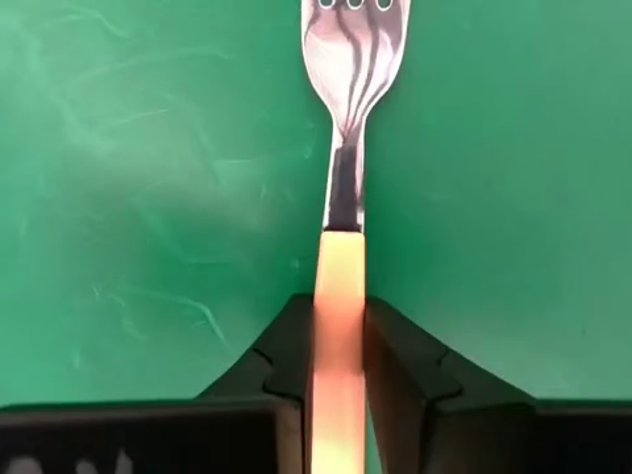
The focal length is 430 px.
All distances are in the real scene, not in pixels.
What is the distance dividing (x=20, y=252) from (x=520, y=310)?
11.7 centimetres

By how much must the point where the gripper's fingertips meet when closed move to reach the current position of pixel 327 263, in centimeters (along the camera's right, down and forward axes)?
(-0.3, -1.4, -2.0)

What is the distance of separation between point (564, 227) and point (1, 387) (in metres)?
0.140

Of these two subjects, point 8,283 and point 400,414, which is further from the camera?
point 8,283

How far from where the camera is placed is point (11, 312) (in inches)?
3.88

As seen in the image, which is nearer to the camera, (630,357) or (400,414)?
(400,414)

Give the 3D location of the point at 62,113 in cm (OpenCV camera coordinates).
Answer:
(-5.5, -2.7, 9.0)

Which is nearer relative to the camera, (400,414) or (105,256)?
(400,414)

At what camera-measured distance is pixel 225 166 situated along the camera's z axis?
0.094m

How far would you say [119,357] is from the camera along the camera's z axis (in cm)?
10.0

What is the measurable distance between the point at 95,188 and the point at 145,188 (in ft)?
0.037

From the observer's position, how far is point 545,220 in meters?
0.097

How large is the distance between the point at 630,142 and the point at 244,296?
91 millimetres

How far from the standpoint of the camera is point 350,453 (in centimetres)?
8.9

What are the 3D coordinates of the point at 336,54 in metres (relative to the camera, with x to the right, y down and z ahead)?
(0.004, -0.036, 0.084)

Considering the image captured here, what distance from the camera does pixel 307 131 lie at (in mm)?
87

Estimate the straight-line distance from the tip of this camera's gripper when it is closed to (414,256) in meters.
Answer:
0.026

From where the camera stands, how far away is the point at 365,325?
9.3 cm

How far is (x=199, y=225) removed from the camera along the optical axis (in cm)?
9.6

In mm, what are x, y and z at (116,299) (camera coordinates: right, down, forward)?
(-47, 15, 98)

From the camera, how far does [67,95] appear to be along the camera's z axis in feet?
0.294

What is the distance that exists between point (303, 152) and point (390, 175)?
0.019m

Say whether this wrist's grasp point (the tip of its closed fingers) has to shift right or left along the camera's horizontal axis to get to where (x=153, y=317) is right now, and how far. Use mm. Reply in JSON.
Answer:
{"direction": "left", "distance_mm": 44}

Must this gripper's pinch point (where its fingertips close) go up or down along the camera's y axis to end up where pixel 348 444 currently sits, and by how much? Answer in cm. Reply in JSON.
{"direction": "down", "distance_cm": 2.3}

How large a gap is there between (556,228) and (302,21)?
0.071m
